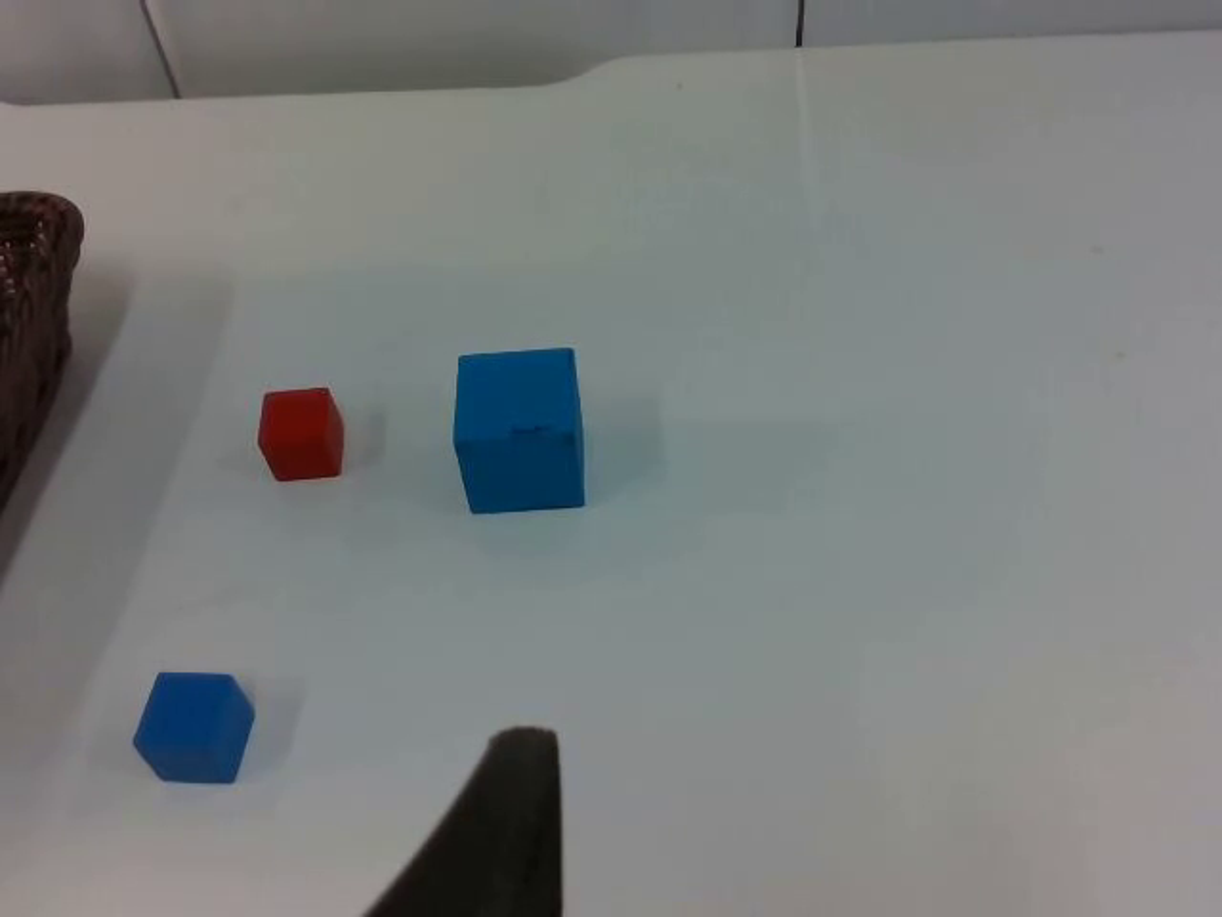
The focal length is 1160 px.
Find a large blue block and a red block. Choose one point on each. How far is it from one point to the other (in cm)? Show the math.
Large blue block: pixel (518, 430), depth: about 46.4 cm
Red block: pixel (302, 432), depth: about 50.1 cm
Difference in the image plane: about 9.5 cm
Depth difference = 50.1 - 46.4 = 3.7 cm
Straight-line distance = sqrt(difference in the image plane^2 + depth difference^2) = sqrt(9.5^2 + 3.7^2) = 10.2 cm
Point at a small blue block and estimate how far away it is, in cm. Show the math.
Pixel: (193, 726)
Edge pixels: (139, 724), (251, 731)
Span in pixels = sqrt((251 - 139)^2 + (731 - 724)^2) = 112 px
Actual span: about 4.0 cm
Depth = focal length * actual span / span in pixels = 1160 * 4.0 / 112 = 41.4 cm
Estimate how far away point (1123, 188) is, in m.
0.618
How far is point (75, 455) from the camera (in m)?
0.539
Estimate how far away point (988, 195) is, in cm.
62.2
